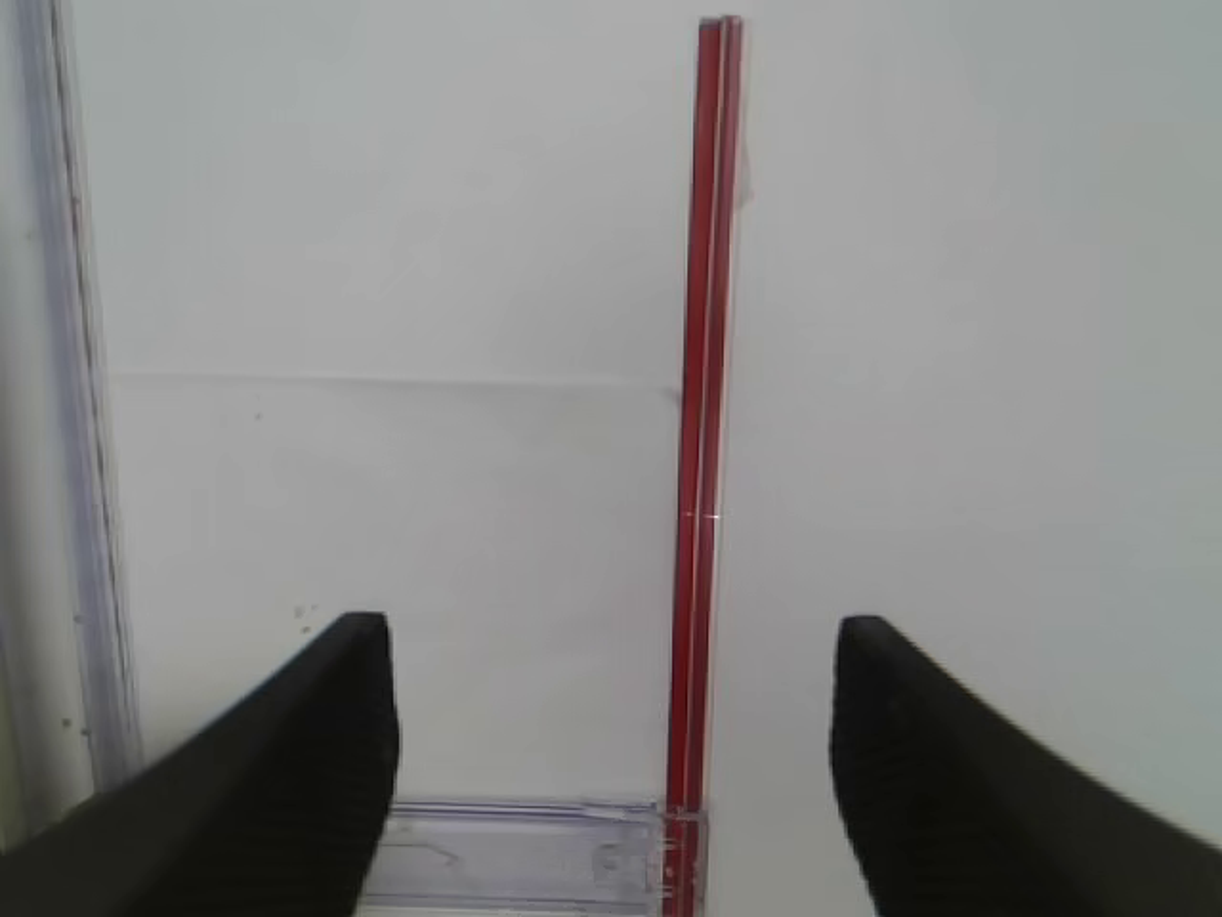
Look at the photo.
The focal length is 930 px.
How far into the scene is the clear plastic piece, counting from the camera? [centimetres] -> 27.8 cm
